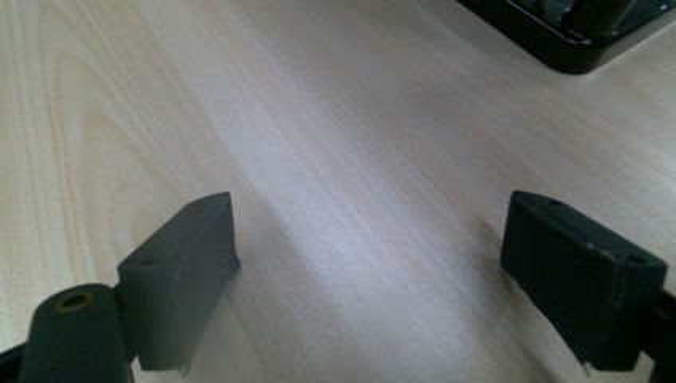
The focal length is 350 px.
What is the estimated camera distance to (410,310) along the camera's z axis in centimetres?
9.6

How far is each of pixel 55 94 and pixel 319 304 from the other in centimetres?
13.5

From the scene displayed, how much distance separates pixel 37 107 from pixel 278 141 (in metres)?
0.097

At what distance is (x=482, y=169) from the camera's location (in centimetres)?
11.7

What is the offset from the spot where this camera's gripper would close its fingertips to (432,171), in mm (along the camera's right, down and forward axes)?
(23, -13, 5)

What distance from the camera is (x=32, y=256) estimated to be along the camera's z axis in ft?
0.343

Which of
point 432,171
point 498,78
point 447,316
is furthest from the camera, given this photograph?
point 498,78

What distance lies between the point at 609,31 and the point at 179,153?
0.164 m

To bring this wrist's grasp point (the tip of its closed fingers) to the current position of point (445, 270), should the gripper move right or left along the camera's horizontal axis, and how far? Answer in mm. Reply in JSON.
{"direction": "right", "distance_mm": 23}

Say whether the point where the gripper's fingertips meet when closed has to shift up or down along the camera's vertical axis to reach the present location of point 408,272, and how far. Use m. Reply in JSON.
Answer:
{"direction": "down", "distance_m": 0.017}

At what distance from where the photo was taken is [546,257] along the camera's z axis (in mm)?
75

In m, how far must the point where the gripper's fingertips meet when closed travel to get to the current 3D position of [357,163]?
0.018

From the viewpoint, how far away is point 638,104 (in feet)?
0.427

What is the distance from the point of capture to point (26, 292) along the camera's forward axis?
0.099 m

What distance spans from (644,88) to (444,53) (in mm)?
78

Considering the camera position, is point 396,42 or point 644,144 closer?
point 644,144

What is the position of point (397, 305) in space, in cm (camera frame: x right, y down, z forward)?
(1.7, 3.2, 9.6)

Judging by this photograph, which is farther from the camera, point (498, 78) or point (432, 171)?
point (498, 78)

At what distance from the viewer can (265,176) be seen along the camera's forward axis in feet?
0.386

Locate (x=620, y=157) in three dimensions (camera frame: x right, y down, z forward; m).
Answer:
(0.098, -0.012, 0.119)

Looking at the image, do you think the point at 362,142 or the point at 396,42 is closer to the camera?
the point at 362,142

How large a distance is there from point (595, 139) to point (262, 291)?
0.125 metres

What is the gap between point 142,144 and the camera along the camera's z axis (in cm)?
12.5

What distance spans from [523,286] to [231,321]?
0.250 ft

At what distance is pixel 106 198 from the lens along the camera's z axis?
11.4 centimetres

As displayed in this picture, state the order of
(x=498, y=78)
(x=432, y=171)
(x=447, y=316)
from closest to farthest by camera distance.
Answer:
(x=447, y=316) → (x=432, y=171) → (x=498, y=78)

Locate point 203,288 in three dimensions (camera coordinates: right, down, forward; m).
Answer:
(-0.026, 0.019, 0.067)
